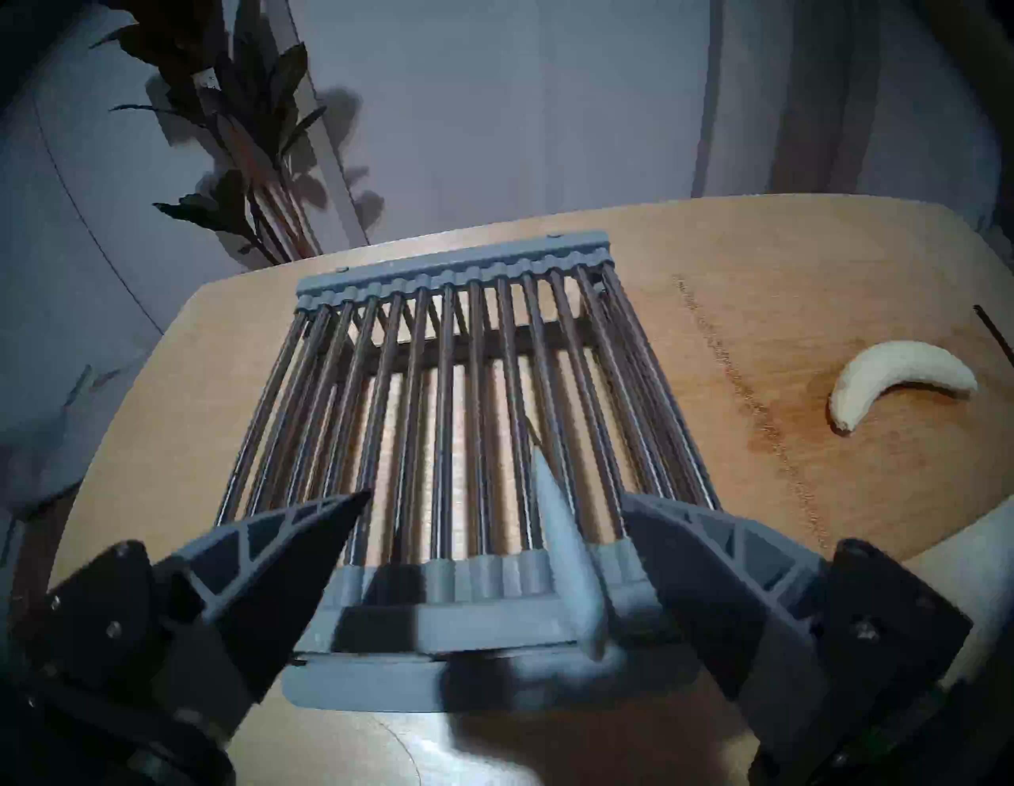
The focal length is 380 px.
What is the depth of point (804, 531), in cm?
17.6
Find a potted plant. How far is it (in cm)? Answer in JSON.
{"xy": [243, 138], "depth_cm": 100.2}
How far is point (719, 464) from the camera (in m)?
0.21
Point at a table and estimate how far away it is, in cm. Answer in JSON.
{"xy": [180, 383], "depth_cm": 35.1}
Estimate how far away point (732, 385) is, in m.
0.24
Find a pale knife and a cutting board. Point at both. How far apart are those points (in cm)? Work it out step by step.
Pale knife: pixel (565, 559), depth ~ 9.9 cm
Cutting board: pixel (767, 330), depth ~ 26.7 cm
Offset in the image plane ~ 20.4 cm
Depth offset = 26.7 - 9.9 = 16.8 cm
Total distance = sqrt(offset in the image plane**2 + depth offset**2) = sqrt(20.4**2 + 16.8**2) = 26.4 cm
